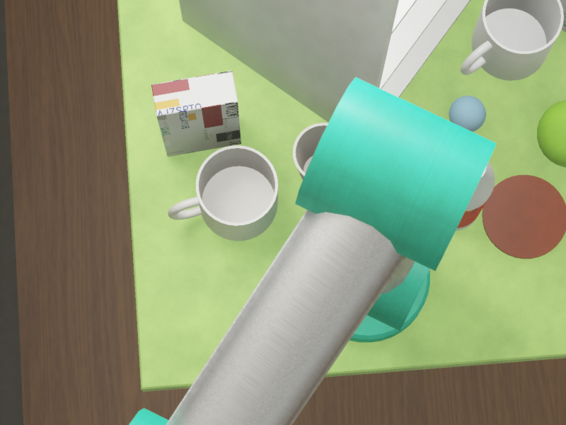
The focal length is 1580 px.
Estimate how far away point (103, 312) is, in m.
2.483
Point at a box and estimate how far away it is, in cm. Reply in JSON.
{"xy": [197, 113], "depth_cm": 168.8}
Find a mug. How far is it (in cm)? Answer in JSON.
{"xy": [233, 194], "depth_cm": 182.7}
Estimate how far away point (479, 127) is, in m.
1.824
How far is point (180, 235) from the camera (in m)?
1.820
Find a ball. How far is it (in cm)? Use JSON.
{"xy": [468, 112], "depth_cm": 180.9}
